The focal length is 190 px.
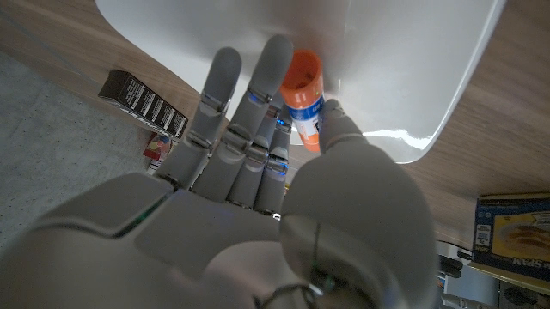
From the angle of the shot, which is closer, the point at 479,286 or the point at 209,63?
the point at 209,63

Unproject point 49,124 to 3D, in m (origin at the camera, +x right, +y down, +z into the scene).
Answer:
(-0.636, -0.093, 0.547)

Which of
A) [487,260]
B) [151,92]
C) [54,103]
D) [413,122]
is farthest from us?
[54,103]

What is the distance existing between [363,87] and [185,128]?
34.8 cm

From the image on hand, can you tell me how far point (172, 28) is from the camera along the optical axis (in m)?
0.129

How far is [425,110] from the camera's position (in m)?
0.121

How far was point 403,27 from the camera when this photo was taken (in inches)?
3.38

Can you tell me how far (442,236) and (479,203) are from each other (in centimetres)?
50.5

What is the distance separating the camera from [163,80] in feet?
0.837

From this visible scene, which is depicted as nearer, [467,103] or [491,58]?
[491,58]

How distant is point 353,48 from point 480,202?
276mm

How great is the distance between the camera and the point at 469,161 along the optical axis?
18.4cm

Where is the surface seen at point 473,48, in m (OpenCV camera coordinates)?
(0.088, -0.045, 0.083)

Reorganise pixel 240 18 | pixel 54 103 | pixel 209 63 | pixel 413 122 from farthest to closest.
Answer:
pixel 54 103 → pixel 209 63 → pixel 413 122 → pixel 240 18

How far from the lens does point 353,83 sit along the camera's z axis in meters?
0.125

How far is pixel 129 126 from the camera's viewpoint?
2.798 ft

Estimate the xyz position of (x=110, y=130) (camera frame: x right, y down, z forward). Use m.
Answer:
(-0.642, -0.107, 0.760)

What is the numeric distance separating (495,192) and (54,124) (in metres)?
0.967

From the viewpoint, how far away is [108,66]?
279mm

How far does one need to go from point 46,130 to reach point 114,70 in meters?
0.493

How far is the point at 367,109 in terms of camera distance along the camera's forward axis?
0.463 ft

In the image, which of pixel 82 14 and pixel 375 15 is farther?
pixel 82 14

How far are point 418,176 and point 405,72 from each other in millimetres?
204
